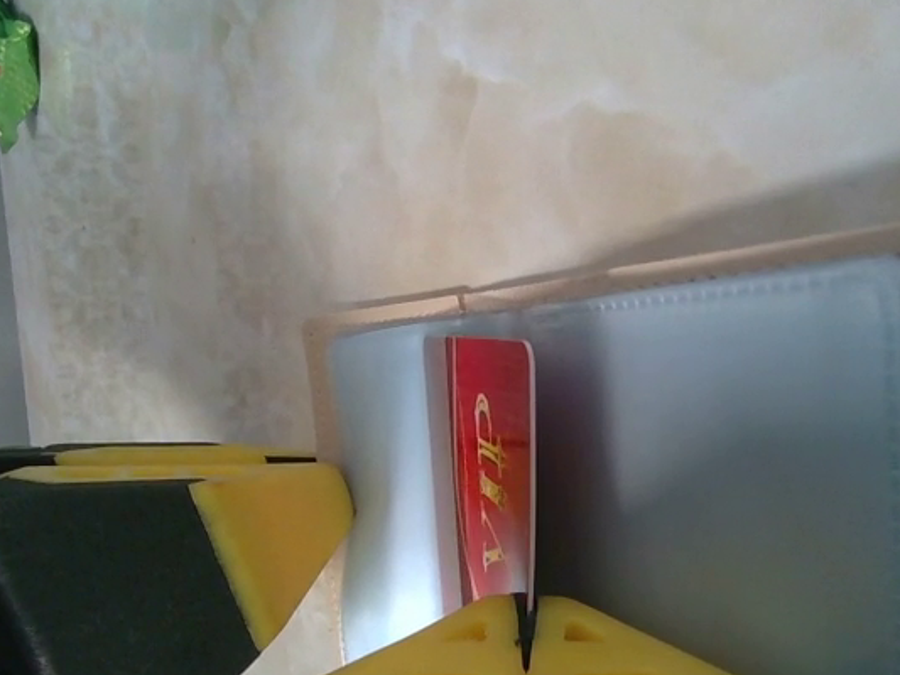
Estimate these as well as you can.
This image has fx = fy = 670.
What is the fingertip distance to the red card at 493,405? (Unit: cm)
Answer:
3
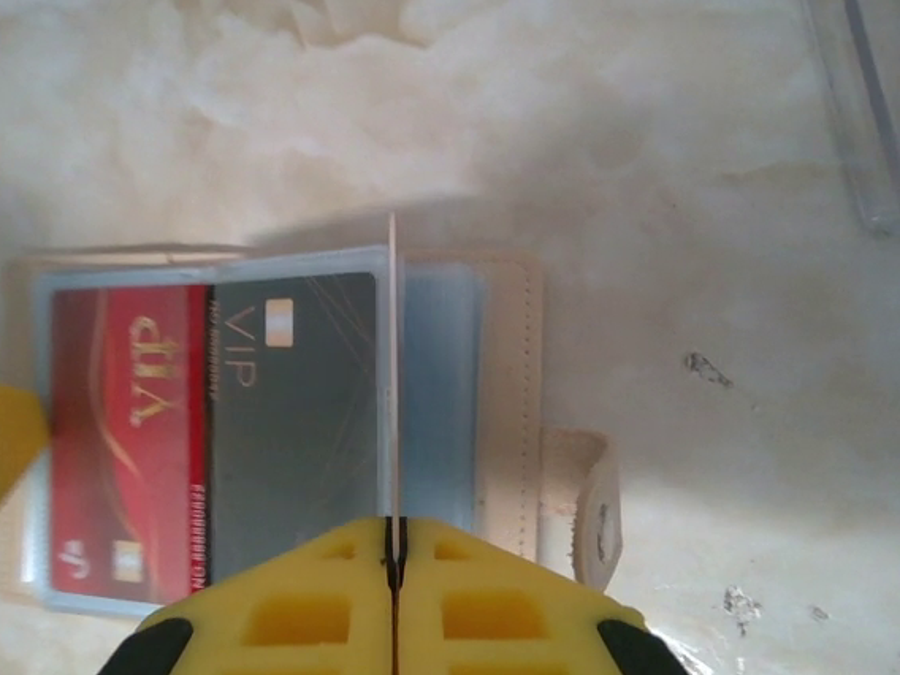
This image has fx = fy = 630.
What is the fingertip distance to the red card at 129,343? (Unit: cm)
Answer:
11
